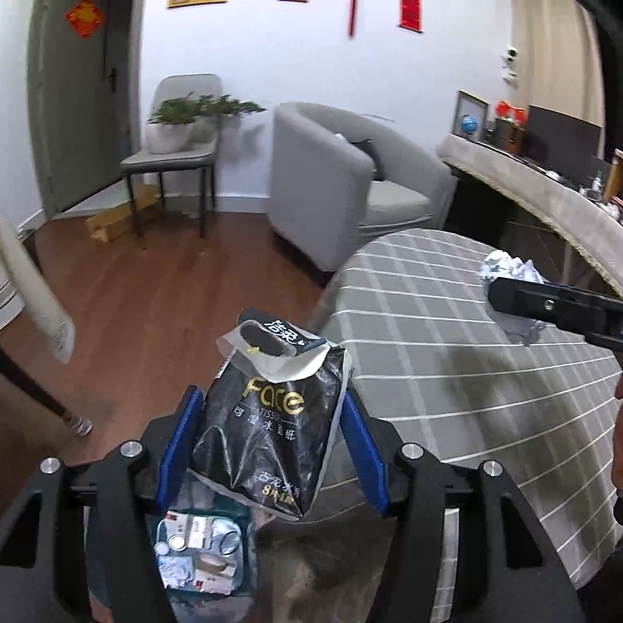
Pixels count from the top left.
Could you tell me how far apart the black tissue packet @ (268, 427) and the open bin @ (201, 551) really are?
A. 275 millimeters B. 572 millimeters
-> B. 572 millimeters
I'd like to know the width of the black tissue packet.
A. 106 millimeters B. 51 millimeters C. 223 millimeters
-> B. 51 millimeters
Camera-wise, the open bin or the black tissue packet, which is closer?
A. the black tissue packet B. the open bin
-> A. the black tissue packet
